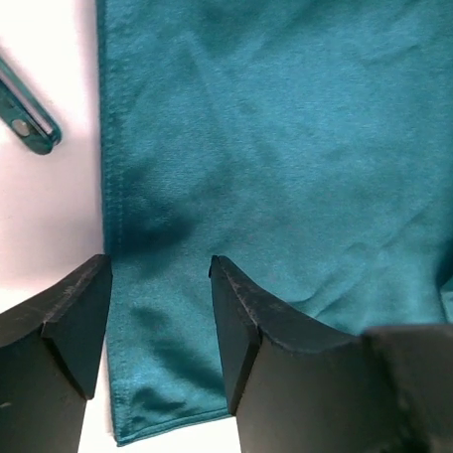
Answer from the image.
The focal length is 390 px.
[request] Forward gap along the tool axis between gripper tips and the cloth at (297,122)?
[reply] That'd be 5.0 cm.
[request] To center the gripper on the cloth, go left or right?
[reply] For the cloth, it's right.
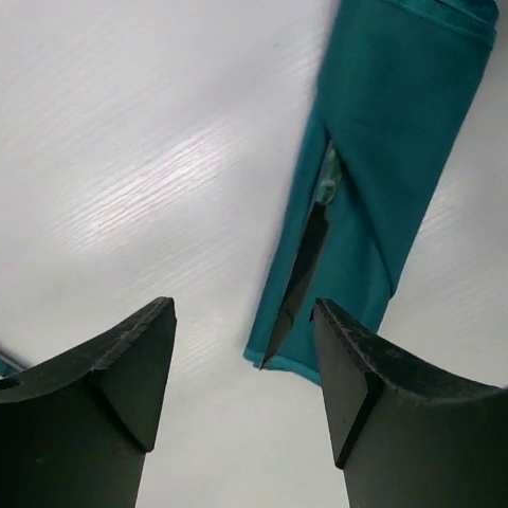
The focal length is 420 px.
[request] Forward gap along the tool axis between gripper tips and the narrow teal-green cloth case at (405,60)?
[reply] That'd be 13.6 cm.
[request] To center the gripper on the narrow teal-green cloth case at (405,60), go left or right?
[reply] For the narrow teal-green cloth case at (405,60), it's right.
